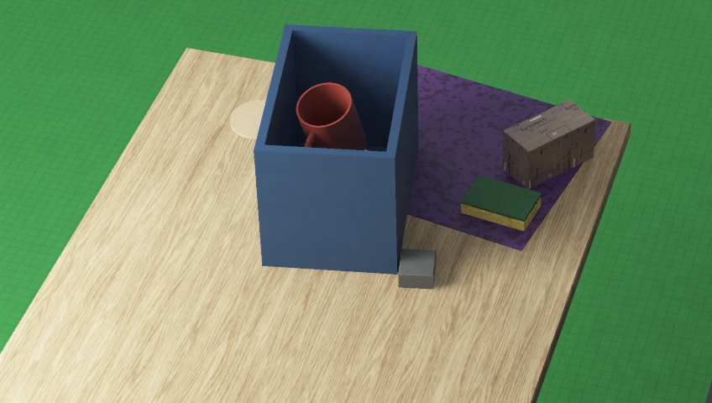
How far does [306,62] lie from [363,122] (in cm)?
13.8

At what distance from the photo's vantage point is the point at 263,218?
10.871ft

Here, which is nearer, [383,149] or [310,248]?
[310,248]

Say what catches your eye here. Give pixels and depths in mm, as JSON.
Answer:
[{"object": "block", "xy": [417, 269], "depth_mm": 3322}, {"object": "sponge", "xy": [500, 202], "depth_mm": 3429}]

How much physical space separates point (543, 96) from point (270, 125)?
73.37 inches

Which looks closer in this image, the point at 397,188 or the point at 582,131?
the point at 397,188

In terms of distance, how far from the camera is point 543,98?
5.064m

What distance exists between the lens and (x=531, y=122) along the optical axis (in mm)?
3492

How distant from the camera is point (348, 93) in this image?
10.909 feet

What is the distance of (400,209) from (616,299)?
131.5cm

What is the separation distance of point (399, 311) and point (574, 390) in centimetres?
115.8

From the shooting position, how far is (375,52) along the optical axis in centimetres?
345.3

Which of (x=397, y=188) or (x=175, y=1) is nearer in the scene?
(x=397, y=188)

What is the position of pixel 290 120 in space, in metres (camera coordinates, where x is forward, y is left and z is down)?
(3.486, 0.099, -0.123)

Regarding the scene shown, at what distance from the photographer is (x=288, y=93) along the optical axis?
3443mm

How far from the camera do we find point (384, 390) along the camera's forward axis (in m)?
3.175

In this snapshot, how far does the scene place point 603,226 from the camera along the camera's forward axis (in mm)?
4736

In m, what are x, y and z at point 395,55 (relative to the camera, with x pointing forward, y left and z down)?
(3.452, -0.060, -0.219)
